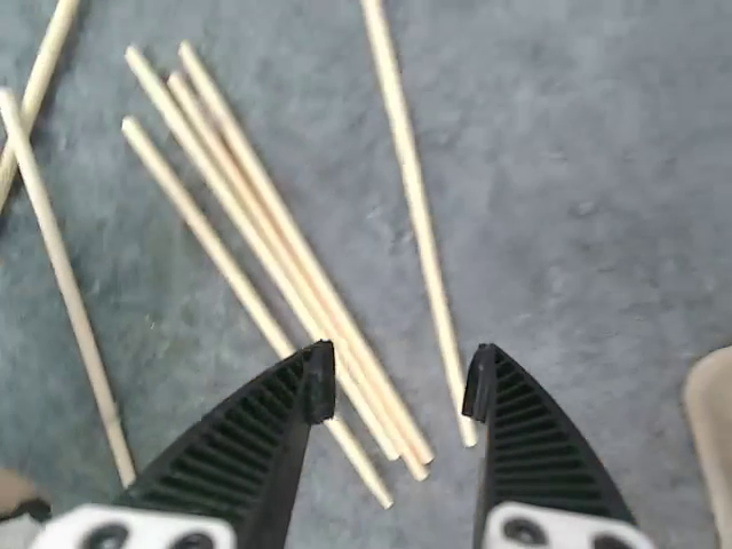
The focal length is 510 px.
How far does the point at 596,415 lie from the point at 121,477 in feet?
0.685

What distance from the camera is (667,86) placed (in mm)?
194

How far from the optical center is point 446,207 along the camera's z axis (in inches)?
7.98

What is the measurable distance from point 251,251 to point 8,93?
0.105m

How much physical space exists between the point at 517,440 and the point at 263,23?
16.7 centimetres

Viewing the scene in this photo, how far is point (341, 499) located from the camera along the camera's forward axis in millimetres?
233

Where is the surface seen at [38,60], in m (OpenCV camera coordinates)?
(-0.122, -0.077, 0.185)

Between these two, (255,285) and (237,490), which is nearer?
(237,490)

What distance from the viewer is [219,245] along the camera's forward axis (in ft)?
0.664

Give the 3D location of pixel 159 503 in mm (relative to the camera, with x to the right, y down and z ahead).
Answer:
(-33, 35, 79)

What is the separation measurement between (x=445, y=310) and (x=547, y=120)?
0.272 ft

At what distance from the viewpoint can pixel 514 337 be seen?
0.707 feet

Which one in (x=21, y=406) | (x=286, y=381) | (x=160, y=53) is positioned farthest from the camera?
(x=21, y=406)

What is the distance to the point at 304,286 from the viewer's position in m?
0.205

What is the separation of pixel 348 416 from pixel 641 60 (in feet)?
0.597

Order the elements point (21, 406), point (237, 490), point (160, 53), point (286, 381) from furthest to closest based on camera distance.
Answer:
point (21, 406) > point (160, 53) > point (286, 381) > point (237, 490)

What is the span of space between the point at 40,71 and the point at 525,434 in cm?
20.2

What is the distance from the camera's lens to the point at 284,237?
20.2 centimetres

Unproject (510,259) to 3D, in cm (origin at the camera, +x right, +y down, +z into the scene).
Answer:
(5.3, -0.7, 20.8)

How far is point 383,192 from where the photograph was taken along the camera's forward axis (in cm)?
20.1

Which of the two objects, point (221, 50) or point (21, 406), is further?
point (21, 406)

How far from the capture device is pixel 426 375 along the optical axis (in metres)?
0.219
